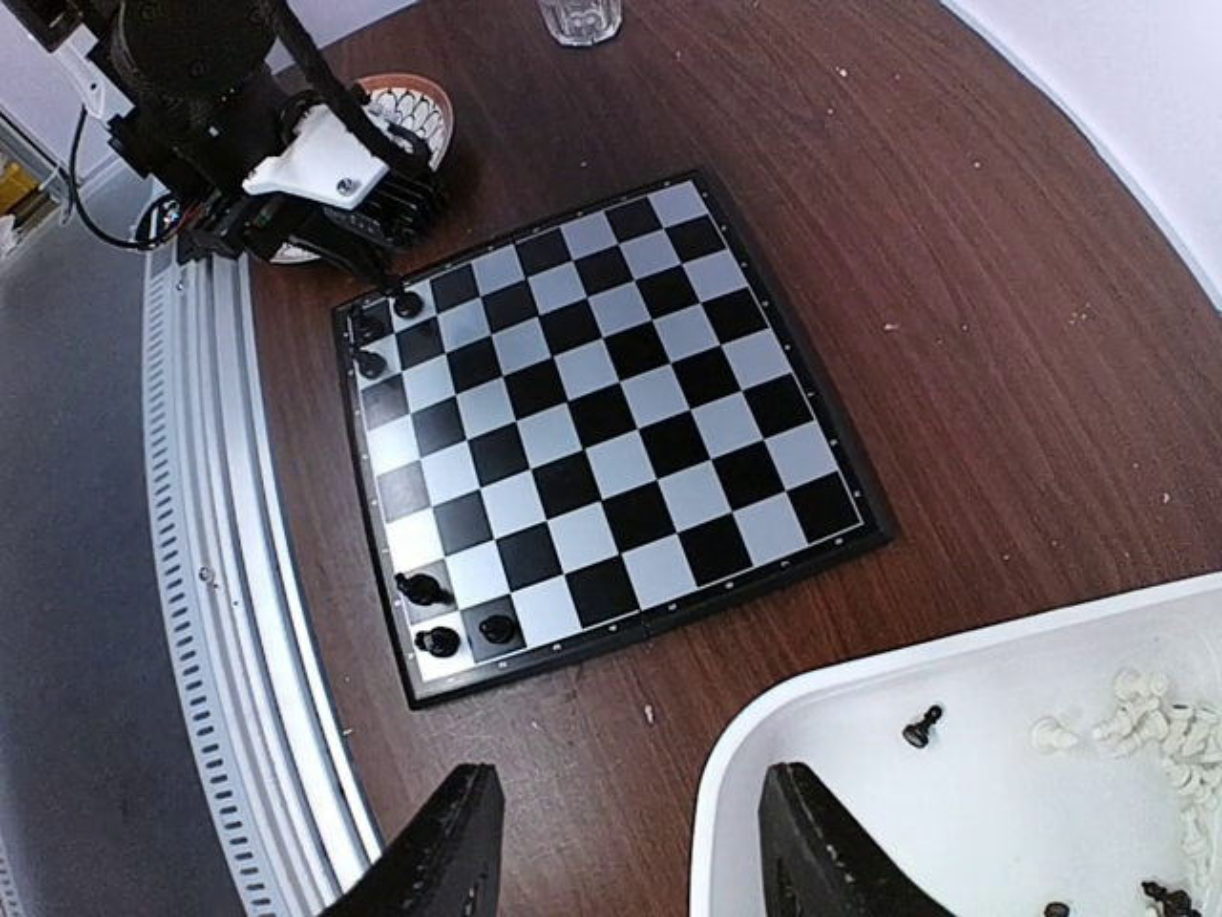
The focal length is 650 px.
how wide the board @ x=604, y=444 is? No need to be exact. 280 millimetres
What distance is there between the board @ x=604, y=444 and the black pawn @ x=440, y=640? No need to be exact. 142 millimetres
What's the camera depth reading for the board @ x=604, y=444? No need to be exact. 363 millimetres
